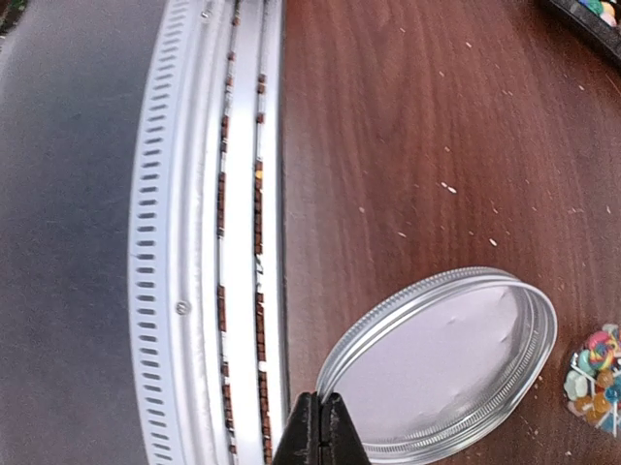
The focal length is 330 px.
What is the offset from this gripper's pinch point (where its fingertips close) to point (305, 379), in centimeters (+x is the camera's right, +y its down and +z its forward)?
(-0.9, 5.3, 12.9)

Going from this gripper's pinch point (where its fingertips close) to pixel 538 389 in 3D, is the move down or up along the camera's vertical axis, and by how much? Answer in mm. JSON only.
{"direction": "down", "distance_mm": 75}

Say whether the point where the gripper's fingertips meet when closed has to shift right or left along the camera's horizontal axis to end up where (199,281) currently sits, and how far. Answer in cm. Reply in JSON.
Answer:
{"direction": "left", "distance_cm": 8.9}

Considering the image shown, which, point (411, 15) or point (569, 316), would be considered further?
point (411, 15)

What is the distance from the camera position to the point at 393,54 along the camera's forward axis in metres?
0.25

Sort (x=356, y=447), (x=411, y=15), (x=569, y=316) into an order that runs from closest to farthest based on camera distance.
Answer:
(x=356, y=447) < (x=569, y=316) < (x=411, y=15)

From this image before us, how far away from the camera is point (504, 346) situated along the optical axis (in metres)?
0.10

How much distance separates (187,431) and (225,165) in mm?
220

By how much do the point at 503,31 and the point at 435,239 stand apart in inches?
8.68

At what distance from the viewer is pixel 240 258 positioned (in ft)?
0.78

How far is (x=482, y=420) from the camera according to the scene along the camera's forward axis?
10.1 cm

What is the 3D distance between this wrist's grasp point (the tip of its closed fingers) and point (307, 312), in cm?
13.6

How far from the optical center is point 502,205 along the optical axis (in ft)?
0.73

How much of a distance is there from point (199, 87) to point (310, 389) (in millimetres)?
262

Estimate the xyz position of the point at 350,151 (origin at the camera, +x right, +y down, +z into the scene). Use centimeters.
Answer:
(2.6, -5.8, 23.9)

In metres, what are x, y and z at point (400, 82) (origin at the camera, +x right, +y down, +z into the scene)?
(0.068, -0.119, 0.243)

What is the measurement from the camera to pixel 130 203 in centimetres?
24.8

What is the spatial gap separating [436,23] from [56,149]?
39.9 centimetres

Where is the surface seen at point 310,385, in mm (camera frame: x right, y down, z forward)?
(-3, 112, 220)

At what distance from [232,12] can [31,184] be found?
28.3 cm

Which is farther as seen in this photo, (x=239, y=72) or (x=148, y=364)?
(x=239, y=72)

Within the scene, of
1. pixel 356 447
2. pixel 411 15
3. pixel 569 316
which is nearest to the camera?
pixel 356 447

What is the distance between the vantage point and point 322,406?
8.7cm

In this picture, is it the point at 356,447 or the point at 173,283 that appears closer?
the point at 356,447

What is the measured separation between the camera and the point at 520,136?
228mm

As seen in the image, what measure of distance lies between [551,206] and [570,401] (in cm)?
16.5

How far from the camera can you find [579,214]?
0.21 meters
